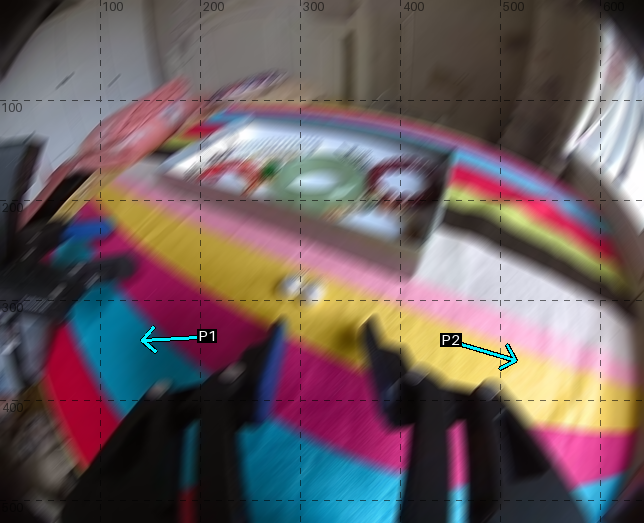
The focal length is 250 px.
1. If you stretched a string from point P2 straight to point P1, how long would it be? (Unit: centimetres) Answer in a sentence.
The segment joining point P2 and point P1 has a length of 24.0 cm.
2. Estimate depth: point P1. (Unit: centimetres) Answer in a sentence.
From where the picture was taken, point P1 is about 12.8 cm away.
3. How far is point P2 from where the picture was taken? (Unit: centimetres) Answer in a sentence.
From where the picture was taken, point P2 is about 11.1 cm away.
